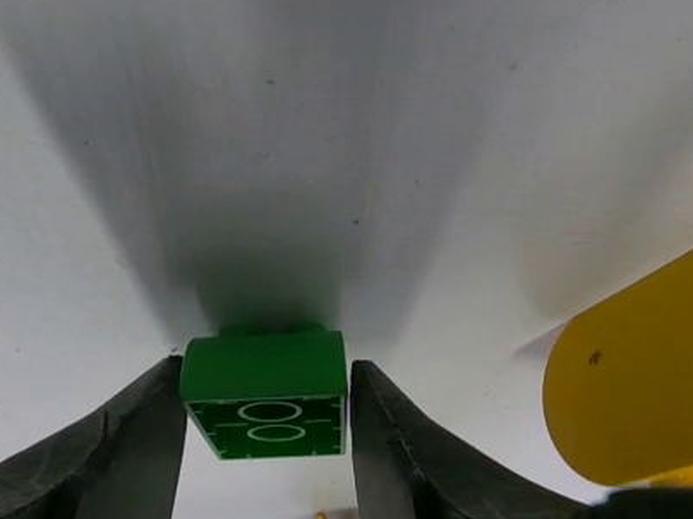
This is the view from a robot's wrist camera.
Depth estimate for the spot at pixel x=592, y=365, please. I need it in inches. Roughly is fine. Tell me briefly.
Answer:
Seen from the camera, the spot at pixel x=592, y=365 lies at a depth of 6in.
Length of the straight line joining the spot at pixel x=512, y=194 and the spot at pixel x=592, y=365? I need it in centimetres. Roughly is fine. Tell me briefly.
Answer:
The estimated distance from the spot at pixel x=592, y=365 to the spot at pixel x=512, y=194 is 6cm.
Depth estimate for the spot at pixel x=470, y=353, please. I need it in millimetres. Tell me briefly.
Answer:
The depth of the spot at pixel x=470, y=353 is 172mm.
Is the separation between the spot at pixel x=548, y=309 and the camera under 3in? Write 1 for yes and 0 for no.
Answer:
0
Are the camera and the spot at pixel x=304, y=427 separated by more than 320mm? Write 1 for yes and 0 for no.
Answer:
0
